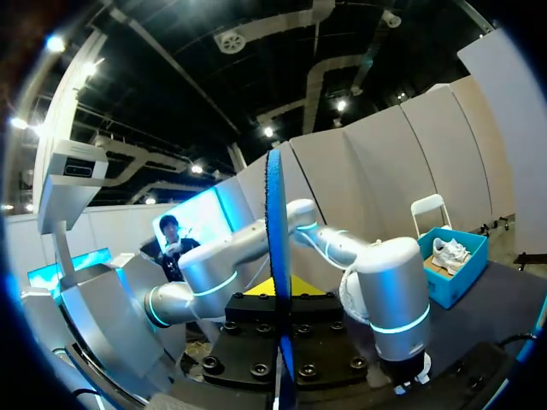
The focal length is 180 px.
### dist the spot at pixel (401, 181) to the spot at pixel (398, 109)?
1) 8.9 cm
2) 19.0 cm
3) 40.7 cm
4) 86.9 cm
4

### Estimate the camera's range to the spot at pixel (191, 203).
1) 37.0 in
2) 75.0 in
2

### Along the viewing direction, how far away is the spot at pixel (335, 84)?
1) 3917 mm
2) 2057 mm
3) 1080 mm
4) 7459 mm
1

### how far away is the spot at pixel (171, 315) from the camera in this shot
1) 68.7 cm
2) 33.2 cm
2

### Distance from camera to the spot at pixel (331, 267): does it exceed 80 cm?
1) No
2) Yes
2

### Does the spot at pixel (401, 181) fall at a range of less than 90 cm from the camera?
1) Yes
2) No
2

